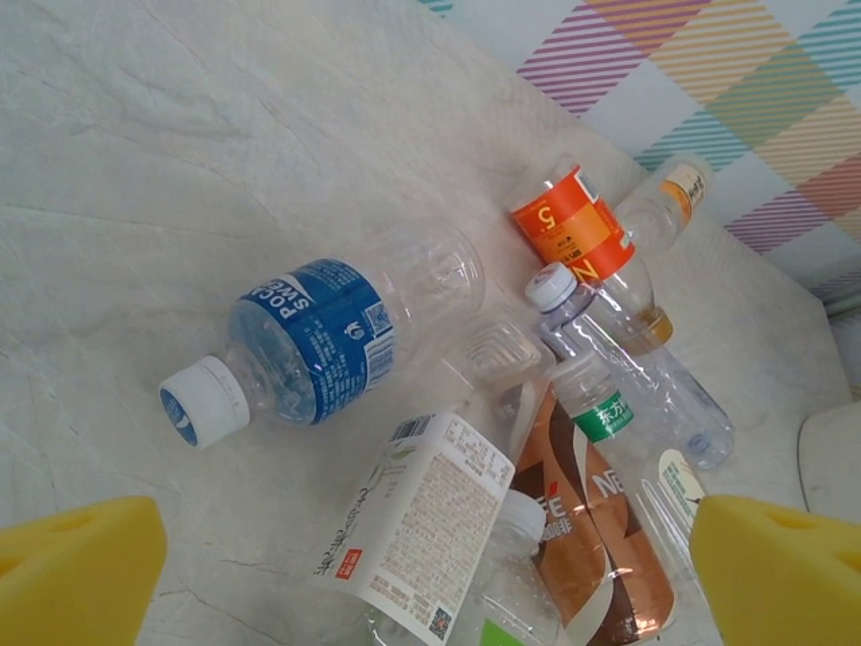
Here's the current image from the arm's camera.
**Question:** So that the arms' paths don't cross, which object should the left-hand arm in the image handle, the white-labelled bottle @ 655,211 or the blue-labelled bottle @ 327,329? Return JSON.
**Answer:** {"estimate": "the blue-labelled bottle"}

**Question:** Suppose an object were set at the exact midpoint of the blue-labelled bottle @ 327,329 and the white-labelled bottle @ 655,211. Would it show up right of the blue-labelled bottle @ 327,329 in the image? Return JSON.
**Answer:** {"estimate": "yes"}

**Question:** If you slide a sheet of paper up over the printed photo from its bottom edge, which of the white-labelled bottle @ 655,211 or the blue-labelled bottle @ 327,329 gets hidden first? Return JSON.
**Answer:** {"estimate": "the blue-labelled bottle"}

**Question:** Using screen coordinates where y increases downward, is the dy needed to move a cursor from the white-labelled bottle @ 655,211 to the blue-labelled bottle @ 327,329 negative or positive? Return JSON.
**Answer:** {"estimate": "positive"}

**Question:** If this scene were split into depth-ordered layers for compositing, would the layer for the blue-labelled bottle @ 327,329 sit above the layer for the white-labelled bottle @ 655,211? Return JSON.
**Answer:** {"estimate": "yes"}

